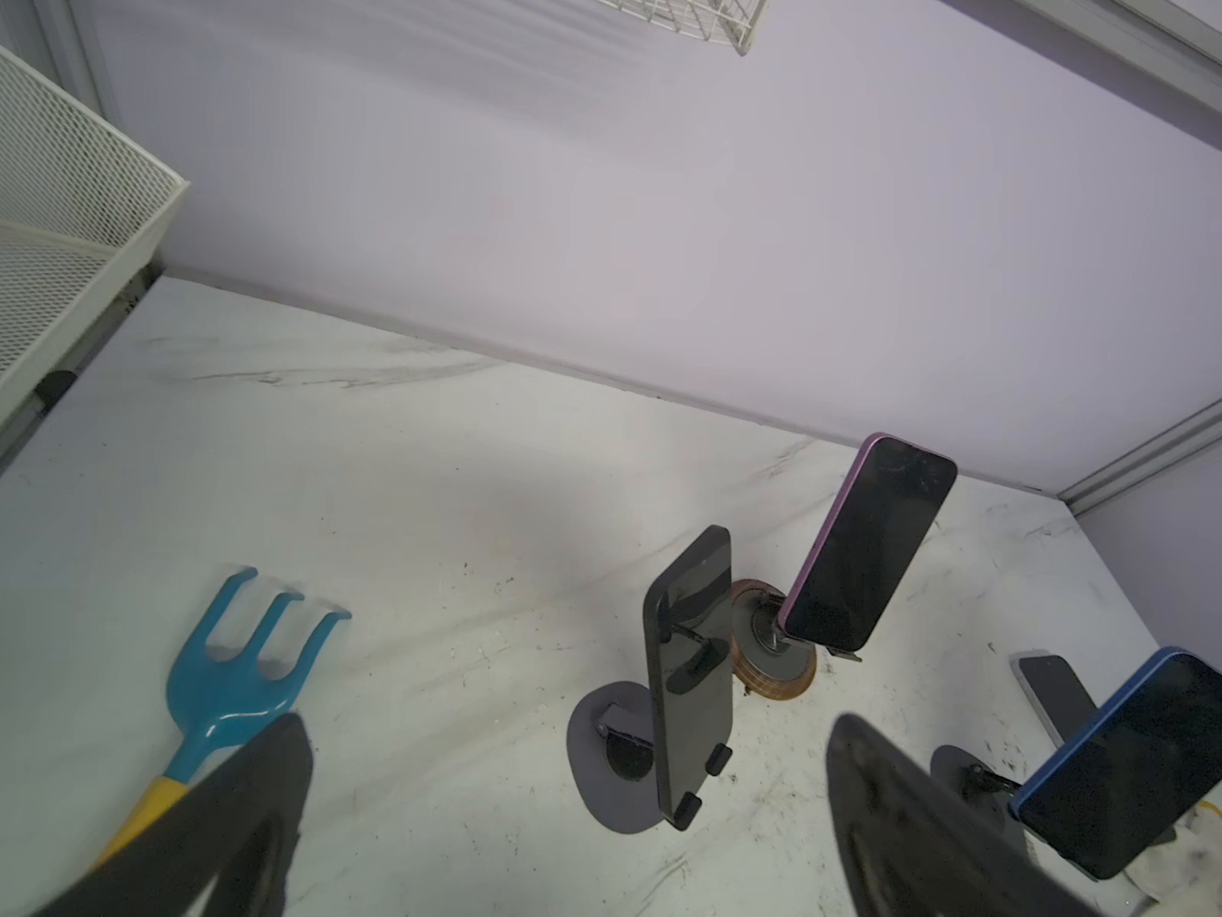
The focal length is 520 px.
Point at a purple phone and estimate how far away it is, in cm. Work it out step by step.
Position in the image: (900, 479)
Opposite edges: (816, 642), (916, 446)
Span in the image = √((916 − 816)² + (642 − 446)²) = 220 px
Actual span ≈ 14.4 cm
Depth = focal length × actual span ÷ span in the image = 520 × 14.4 ÷ 220 = 34.0 cm
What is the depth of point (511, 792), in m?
0.314
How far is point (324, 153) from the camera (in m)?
0.421
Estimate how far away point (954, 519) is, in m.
0.617
